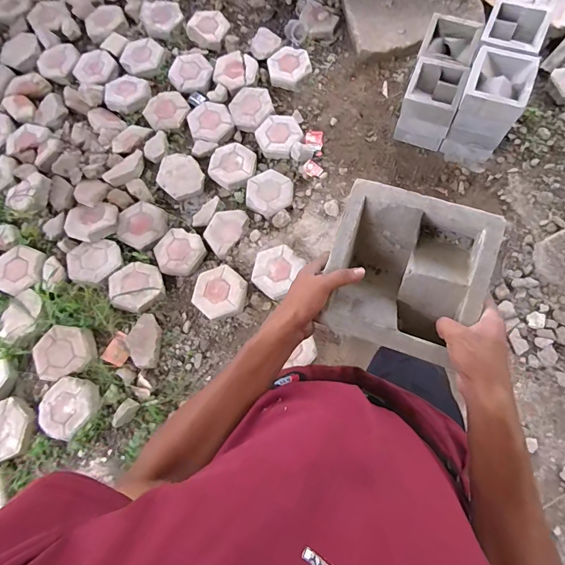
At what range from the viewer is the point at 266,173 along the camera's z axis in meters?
1.624

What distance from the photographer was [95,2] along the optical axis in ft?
6.742

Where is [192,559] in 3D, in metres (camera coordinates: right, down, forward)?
(-0.046, 0.144, 0.205)

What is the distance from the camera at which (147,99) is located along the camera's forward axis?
1.805 meters

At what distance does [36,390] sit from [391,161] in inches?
66.18

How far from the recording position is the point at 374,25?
65.78 inches

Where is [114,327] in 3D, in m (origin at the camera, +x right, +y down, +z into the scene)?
(-0.648, 0.173, 1.519)

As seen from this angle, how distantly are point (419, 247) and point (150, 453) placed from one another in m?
0.412

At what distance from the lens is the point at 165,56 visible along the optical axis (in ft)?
6.143

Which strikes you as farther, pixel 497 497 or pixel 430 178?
pixel 430 178

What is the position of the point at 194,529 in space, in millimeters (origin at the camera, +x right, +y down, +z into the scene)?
(-48, 139, 222)

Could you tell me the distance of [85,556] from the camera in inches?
8.49

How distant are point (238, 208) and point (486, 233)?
4.399 ft

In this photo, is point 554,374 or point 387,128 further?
point 387,128

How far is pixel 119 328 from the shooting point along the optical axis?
1.522 metres

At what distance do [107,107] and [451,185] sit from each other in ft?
5.407

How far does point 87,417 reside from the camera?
1.352 m

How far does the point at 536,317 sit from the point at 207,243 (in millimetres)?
1329

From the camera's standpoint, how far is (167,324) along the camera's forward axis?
1514mm

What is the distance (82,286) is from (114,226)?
11.12 inches

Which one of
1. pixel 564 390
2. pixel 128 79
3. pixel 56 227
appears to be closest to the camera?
pixel 564 390

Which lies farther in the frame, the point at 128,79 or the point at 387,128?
the point at 128,79

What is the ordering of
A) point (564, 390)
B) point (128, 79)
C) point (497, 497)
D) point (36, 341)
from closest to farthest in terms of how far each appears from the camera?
point (497, 497)
point (564, 390)
point (36, 341)
point (128, 79)
